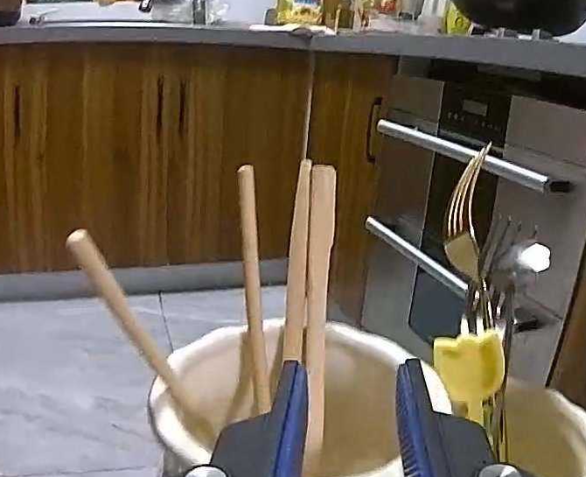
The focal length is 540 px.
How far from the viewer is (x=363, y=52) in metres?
1.155

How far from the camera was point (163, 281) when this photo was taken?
5.201 ft

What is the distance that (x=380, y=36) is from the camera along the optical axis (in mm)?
1073

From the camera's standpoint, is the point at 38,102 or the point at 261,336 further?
the point at 38,102

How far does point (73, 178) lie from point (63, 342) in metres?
0.440

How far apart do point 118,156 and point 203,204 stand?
286 mm

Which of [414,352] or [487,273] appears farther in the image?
[414,352]

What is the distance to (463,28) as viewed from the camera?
59.96 inches

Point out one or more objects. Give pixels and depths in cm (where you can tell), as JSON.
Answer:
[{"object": "yellow plastic utensil", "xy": [472, 367], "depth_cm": 17.4}, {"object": "wooden stick", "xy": [319, 305], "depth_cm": 17.7}, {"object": "gold fork", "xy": [463, 218]}]

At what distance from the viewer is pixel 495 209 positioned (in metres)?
0.800

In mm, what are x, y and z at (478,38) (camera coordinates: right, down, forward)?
(285, -317, 770)

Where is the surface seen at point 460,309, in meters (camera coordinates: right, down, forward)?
(0.290, 0.123, 0.903)

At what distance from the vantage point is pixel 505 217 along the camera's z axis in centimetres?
77.9

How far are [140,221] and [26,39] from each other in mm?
607

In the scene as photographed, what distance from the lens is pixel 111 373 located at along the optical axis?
1.197 m

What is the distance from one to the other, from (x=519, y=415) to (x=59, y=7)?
197.8 centimetres

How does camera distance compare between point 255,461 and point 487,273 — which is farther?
point 487,273

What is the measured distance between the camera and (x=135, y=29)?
4.288 ft
